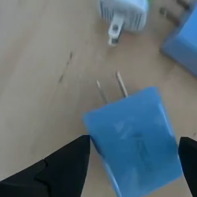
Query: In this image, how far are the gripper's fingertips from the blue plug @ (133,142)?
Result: Around 0.3 inches
